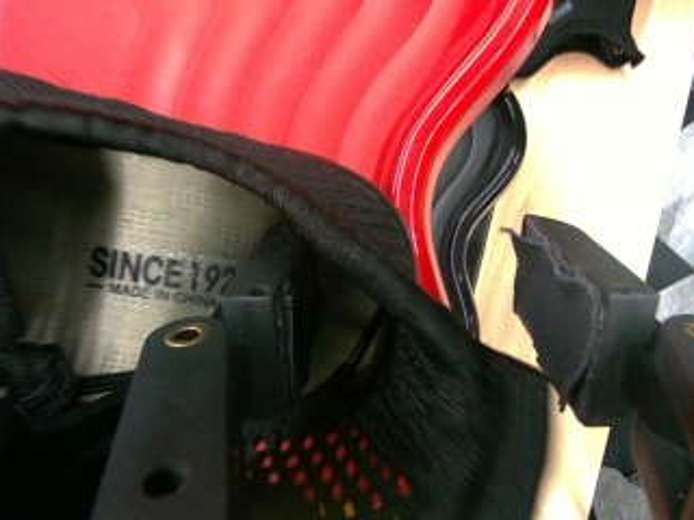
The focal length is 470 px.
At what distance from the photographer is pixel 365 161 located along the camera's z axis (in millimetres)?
174

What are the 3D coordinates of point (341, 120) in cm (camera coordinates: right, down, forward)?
(-0.2, -5.1, 17.4)

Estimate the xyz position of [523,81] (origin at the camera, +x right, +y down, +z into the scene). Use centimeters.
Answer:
(17.8, -18.0, 46.0)

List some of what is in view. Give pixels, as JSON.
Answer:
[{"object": "printed insole", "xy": [122, 250]}]

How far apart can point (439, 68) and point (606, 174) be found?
335mm

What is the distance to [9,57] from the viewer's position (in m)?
0.153

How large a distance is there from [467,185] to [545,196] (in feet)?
0.408

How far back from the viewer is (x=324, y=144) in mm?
173

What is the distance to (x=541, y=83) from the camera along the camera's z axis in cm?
45.4

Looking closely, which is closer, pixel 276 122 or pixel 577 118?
pixel 276 122

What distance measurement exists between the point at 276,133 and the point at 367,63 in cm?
4.3

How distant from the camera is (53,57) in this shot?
155mm

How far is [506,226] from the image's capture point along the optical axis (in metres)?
0.458

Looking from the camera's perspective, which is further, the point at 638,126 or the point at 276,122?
the point at 638,126

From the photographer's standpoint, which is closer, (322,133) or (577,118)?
(322,133)

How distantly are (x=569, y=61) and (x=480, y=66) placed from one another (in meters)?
0.348

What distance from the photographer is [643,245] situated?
0.418 m

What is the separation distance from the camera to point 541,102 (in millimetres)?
453
